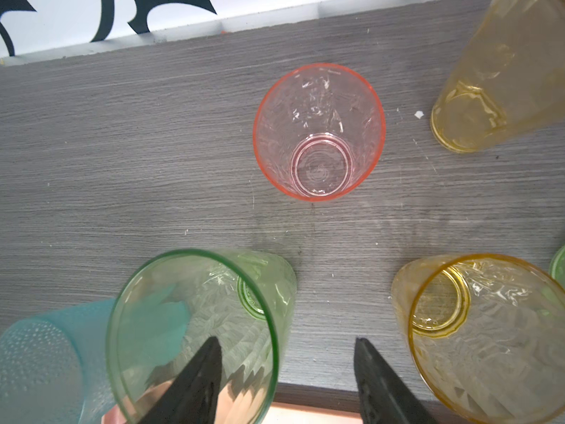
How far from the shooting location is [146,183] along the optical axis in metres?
0.281

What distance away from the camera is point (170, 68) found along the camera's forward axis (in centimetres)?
28.7

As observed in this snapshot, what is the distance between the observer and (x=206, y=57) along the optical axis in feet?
0.913

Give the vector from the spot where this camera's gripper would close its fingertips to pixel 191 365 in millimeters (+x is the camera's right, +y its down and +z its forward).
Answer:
(-32, -4, -16)

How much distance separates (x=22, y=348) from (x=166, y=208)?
0.488 ft

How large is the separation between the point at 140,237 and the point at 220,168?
0.392ft

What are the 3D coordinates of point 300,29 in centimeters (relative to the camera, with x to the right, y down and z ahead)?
(2.0, -18.7, 25.9)

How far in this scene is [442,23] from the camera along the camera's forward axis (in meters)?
0.225

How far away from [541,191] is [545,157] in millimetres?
28

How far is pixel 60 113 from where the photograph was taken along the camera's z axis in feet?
1.038

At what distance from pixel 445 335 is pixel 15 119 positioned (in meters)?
0.562

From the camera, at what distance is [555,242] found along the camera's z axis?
0.627 feet

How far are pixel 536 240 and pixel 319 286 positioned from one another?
19.0 centimetres

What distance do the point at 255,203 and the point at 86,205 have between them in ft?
0.703

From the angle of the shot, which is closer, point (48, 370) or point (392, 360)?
point (48, 370)

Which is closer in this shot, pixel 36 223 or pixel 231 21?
pixel 231 21

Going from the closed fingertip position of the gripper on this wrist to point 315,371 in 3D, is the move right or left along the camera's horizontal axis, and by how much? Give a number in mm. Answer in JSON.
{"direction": "right", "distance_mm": 30}

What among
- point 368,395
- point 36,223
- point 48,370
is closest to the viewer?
point 368,395

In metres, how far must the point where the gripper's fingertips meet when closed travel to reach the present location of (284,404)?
0.181

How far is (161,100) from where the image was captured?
0.286 m

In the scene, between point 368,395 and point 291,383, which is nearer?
point 368,395

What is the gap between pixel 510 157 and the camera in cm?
20.3

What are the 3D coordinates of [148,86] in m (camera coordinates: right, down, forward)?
(-0.161, -0.142, 0.291)

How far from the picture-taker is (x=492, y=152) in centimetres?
20.6

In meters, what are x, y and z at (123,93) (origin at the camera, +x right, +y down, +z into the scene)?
(-0.195, -0.137, 0.298)

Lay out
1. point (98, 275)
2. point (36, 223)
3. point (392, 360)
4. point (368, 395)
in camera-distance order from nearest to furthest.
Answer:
point (368, 395), point (392, 360), point (98, 275), point (36, 223)

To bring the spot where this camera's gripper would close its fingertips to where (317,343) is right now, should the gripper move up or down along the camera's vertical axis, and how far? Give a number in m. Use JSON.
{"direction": "down", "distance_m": 0.068}
